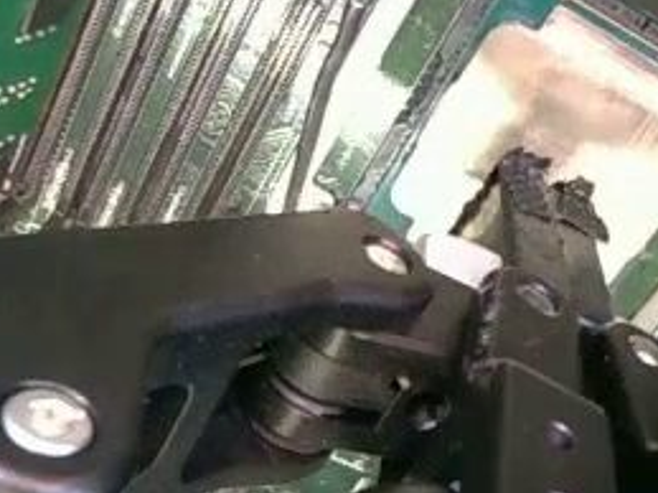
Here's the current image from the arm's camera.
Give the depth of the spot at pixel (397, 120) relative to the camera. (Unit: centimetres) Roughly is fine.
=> about 17 centimetres
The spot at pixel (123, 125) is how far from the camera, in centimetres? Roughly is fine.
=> about 18 centimetres
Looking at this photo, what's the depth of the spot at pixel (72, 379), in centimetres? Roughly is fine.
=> about 8 centimetres
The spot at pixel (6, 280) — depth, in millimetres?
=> about 83 millimetres
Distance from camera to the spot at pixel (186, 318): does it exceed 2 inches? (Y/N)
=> Y
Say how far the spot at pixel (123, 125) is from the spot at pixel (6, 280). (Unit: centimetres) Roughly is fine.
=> about 10 centimetres
